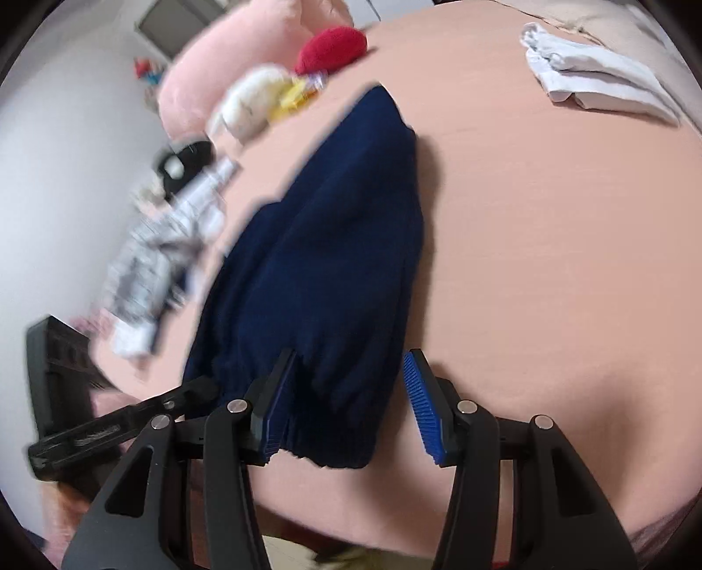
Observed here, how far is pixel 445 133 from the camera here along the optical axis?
8.17 inches

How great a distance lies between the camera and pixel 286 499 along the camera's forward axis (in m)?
0.134

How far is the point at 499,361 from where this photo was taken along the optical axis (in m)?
0.117

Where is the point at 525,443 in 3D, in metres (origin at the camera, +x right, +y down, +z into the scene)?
(0.056, 0.048, 0.062)

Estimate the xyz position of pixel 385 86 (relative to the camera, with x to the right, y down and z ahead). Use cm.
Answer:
(5.5, -29.9, 31.3)

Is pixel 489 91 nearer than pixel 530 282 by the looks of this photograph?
No

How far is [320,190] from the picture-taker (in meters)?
0.167

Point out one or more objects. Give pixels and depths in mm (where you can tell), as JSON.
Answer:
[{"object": "navy trousers", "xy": [334, 263], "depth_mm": 149}, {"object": "folded white garment", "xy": [597, 88]}]

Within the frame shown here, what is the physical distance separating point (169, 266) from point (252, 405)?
314 mm

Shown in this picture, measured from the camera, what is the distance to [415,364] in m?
0.105

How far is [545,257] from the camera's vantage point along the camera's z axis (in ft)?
0.407

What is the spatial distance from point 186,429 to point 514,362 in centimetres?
14.3

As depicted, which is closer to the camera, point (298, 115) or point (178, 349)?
point (178, 349)

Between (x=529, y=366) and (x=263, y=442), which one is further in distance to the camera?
(x=529, y=366)

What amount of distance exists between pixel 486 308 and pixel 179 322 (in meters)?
0.329

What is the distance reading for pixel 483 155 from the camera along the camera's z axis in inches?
6.93

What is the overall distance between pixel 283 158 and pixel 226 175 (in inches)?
5.67

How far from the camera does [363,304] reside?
0.448 ft
